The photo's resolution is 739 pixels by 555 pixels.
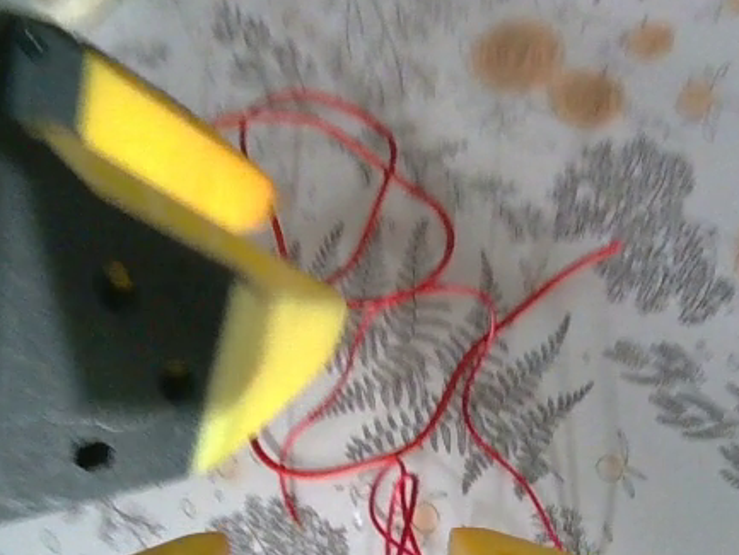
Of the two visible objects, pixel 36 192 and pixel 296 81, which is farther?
pixel 296 81

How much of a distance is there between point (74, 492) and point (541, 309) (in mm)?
200

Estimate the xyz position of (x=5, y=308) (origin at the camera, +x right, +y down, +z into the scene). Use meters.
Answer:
(-0.047, 0.004, 0.083)

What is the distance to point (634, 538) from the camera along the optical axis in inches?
8.73

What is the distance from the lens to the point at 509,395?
25.1 cm

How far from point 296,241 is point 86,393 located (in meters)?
0.210

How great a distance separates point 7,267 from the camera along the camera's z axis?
8.1 centimetres

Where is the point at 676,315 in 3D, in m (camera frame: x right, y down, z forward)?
(0.113, 0.014, 0.250)

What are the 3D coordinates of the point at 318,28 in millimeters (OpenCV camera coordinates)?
(-27, -129, 351)

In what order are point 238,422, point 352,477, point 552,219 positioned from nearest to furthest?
point 238,422 < point 352,477 < point 552,219

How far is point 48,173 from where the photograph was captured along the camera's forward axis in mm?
82

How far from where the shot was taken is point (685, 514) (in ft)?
0.727

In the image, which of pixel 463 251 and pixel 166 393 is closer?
pixel 166 393

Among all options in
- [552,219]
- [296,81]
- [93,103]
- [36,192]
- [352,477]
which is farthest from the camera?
[296,81]

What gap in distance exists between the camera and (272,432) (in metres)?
0.264

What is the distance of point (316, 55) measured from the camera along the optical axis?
344mm

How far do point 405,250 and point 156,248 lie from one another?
20.3 cm

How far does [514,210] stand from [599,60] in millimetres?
83

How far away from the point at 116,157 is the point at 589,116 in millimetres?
202

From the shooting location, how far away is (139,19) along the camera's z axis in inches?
15.21

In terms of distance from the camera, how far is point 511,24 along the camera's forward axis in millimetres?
323

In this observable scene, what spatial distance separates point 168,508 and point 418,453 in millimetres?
104

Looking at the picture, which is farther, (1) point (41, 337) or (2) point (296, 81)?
(2) point (296, 81)
